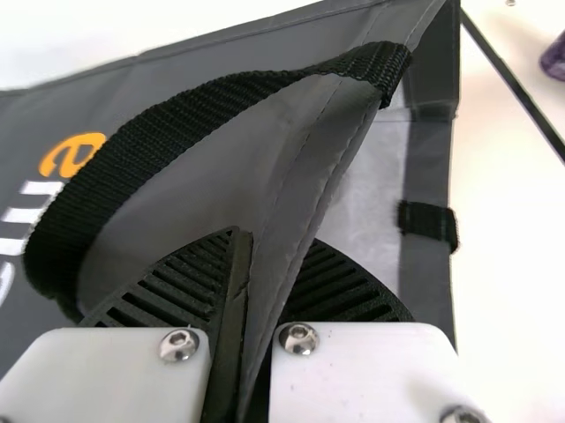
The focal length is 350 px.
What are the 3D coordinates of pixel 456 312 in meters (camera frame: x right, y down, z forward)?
(0.182, 0.111, 0.356)

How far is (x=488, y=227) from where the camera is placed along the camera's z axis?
390mm

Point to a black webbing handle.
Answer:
(159,141)

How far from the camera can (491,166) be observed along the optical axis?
0.420 m

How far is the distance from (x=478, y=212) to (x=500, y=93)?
0.185m

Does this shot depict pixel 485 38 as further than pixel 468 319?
Yes

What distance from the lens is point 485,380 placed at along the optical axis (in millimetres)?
332

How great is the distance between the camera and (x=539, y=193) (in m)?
0.406

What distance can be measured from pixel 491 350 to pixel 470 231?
0.125 m

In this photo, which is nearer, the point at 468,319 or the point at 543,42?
the point at 468,319

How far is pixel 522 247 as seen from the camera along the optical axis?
38.1 cm

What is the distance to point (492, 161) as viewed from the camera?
16.63 inches

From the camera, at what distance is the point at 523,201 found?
1.319 ft

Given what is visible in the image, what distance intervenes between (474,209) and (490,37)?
284 mm

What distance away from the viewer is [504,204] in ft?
1.315

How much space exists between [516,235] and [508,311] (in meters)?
0.087

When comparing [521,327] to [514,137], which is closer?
[521,327]

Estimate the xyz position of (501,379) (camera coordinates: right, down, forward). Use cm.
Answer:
(21.4, 16.9, 33.2)
